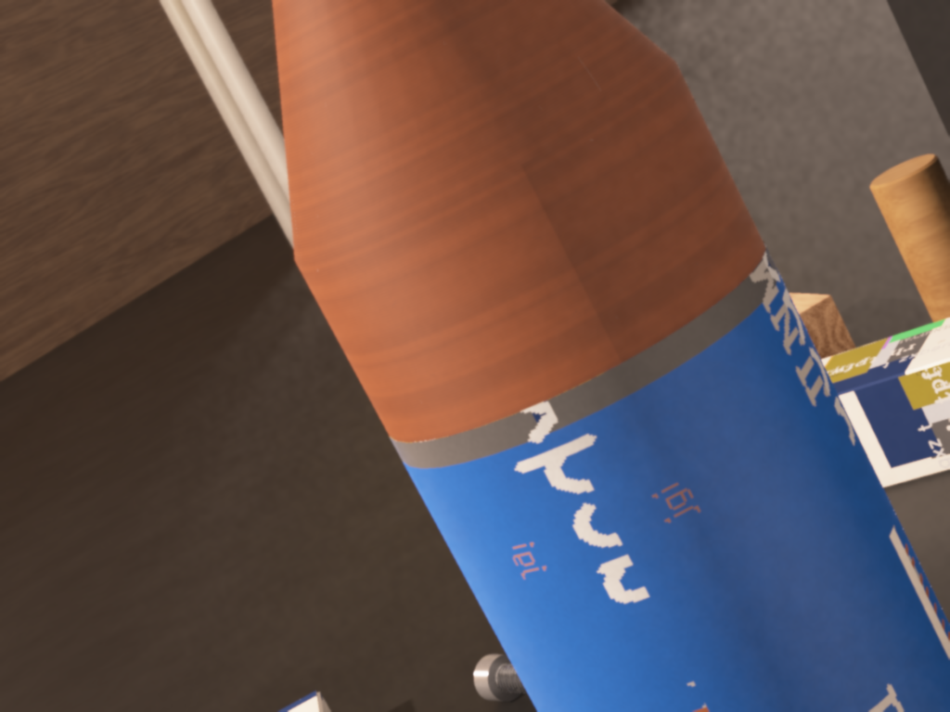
Query: What distance is there between the spot at <78, 273> and the spot at <607, 426>?
a) 197 centimeters
b) 441 centimeters
c) 295 centimeters
d) 132 centimeters
Result: c
Query: The spot at <78, 273> or the spot at <497, 525>, farther from camera?
a) the spot at <497, 525>
b) the spot at <78, 273>
Result: b
Query: Camera-to-spot at <552, 417> range?
a) 29 centimeters
b) 58 centimeters
c) 114 centimeters
Result: a
Query: Estimate how far from the lens the spot at <423, 166> is.
a) 3 centimeters
b) 13 centimeters
c) 29 centimeters
d) 6 centimeters
Result: c
